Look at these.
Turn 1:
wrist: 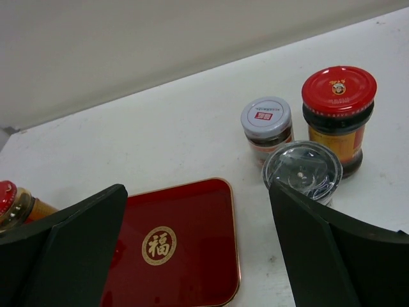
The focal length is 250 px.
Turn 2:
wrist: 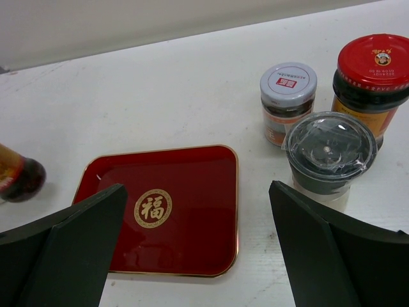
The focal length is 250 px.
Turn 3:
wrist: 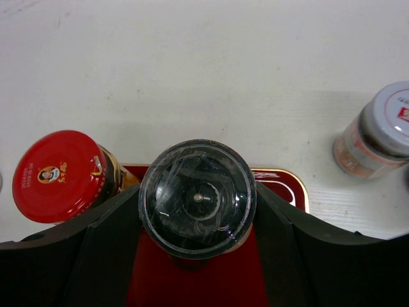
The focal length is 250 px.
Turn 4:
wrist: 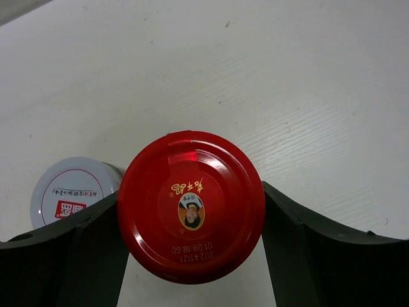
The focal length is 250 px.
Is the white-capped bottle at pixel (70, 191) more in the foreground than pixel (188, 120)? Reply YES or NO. YES
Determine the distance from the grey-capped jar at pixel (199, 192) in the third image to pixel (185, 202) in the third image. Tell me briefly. ~0.8 centimeters
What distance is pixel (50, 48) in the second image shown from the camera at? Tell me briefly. Looks like 65.2 centimeters.
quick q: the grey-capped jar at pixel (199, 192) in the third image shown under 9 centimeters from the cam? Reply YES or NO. NO
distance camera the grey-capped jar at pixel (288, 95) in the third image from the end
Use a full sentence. The camera is 26.6 centimeters from the grey-capped jar at pixel (288, 95) in the third image from the end.
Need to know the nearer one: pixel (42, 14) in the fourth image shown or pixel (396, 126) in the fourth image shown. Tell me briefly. Going with pixel (396, 126) in the fourth image shown.
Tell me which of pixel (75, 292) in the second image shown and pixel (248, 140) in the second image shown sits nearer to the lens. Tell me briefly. Looks like pixel (75, 292) in the second image shown.
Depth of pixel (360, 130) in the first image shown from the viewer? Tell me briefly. 25.4 centimeters, roughly.
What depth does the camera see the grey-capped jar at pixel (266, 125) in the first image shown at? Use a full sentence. The camera is 29.7 centimeters from the grey-capped jar at pixel (266, 125) in the first image shown.
